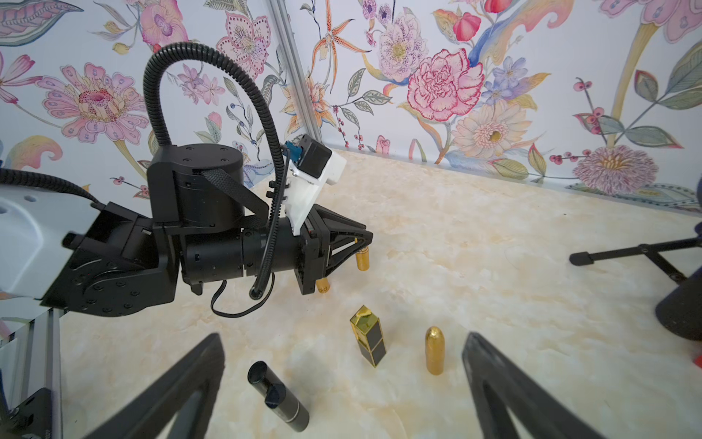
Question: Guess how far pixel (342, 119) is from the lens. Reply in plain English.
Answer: Roughly 742 mm from the viewpoint.

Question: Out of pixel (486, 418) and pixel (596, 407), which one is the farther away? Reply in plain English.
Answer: Pixel (596, 407) is further away.

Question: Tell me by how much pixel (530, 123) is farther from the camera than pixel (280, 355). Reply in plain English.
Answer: Pixel (530, 123) sits 118 mm further back.

